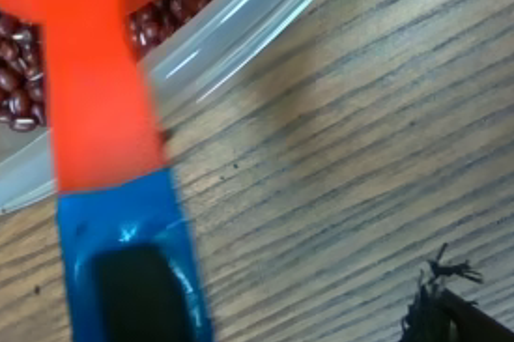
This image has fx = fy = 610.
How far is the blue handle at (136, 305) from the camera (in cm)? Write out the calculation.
Real size ≈ 2.4 cm
Edges: (71, 314), (203, 297)
Size in pixels = √((203 − 71)² + (314 − 297)²) = 133 px
Distance from the camera = focal length × real size / size in pixels = 610 × 2.4 / 133 = 11.0 cm
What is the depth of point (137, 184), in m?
0.112
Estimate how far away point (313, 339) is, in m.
0.191
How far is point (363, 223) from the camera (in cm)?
17.9
